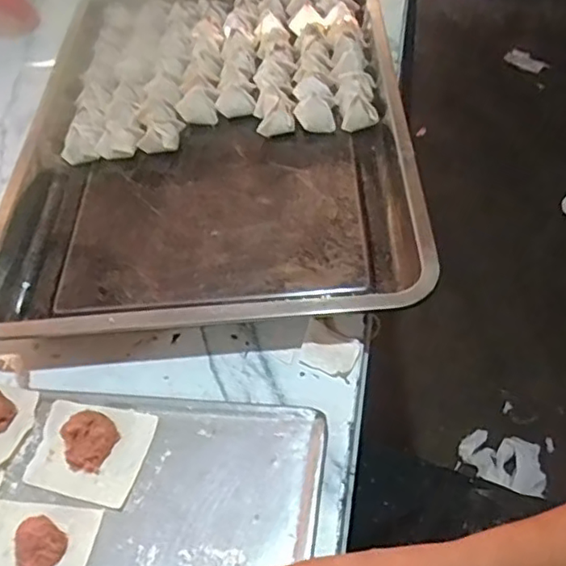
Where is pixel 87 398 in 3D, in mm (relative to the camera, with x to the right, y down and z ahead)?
(-157, 94, 505)

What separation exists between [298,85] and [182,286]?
11.22 inches

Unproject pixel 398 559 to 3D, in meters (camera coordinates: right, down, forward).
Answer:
(0.064, 0.153, 0.332)

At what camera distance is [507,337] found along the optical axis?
138.9 centimetres

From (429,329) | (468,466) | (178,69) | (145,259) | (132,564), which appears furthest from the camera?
(429,329)

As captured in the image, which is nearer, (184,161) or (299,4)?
(184,161)

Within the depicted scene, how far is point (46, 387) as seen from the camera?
51.7 centimetres

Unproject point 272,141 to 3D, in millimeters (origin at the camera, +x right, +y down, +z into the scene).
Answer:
(-11, -158, 704)

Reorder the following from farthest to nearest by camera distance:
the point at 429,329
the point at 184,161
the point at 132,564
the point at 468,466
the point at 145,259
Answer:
the point at 429,329 → the point at 468,466 → the point at 184,161 → the point at 145,259 → the point at 132,564

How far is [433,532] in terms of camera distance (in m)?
0.444

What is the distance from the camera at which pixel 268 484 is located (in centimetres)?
44.0

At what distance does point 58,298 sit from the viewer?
58.3cm

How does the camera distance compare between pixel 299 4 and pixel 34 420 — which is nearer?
pixel 34 420

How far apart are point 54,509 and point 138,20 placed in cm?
64.8

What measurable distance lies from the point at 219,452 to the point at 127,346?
5.48 inches

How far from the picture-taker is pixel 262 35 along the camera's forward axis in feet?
2.661

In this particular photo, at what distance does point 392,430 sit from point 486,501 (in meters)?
0.705

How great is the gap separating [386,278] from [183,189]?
0.247 meters

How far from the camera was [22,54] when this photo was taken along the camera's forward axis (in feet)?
2.891

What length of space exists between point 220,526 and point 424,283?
0.236 metres

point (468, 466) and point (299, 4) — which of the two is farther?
point (468, 466)

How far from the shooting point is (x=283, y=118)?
0.682 meters

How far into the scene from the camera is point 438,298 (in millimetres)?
1408
